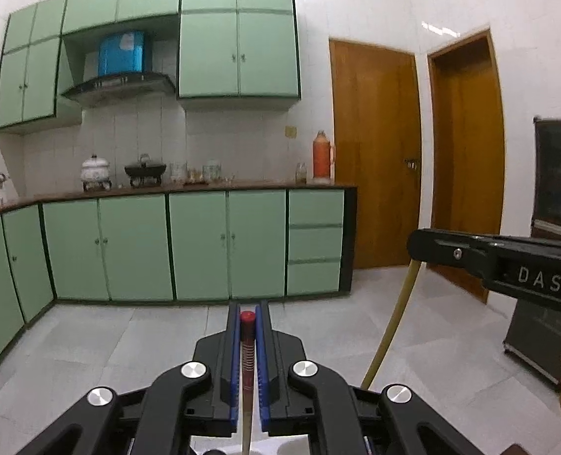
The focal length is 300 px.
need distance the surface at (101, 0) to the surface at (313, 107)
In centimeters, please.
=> 185.7 centimeters
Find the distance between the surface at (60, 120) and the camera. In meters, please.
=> 1.707 meters
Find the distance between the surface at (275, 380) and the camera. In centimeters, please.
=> 7.7 centimeters
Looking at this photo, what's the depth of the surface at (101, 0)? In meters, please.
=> 1.400 meters
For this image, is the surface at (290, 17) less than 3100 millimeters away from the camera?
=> Yes
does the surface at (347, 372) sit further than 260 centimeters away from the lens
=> No
